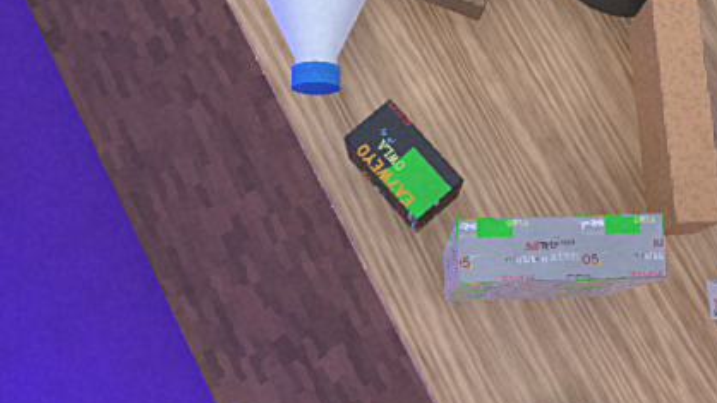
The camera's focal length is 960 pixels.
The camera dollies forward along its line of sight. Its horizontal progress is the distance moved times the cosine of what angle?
About 81°
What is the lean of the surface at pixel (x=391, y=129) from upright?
About 90°
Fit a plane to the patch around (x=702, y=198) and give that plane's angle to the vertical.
About 90°
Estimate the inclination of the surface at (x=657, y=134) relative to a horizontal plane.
About 89°
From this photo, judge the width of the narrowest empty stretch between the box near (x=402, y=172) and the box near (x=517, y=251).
About 2.0 centimetres
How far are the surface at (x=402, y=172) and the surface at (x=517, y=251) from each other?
About 11.9 centimetres
